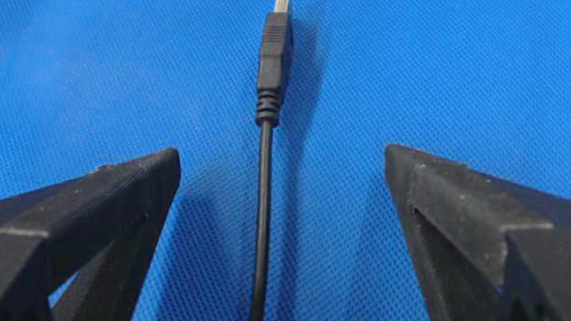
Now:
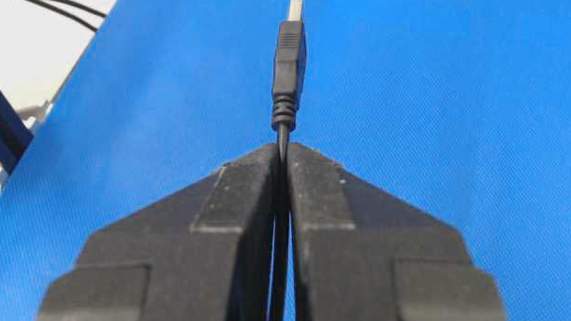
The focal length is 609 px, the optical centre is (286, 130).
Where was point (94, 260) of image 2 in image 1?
on the gripper
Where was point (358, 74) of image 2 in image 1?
out of view
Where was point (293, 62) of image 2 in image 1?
moved
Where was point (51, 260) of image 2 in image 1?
out of view
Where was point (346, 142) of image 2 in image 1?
[319, 2]
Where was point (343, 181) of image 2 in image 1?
on the gripper
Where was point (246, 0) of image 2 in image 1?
out of view
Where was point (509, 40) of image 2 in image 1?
out of view
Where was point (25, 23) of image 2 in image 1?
out of view
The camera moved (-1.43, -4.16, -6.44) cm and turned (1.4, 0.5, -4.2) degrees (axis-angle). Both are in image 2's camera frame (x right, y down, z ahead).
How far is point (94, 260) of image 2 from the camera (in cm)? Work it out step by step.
In image 1: it moves with the camera, so can't triangulate
Depth ≈ 7.5 cm
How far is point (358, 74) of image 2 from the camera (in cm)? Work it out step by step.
In image 1: out of view, so can't triangulate
Depth ≈ 28.1 cm
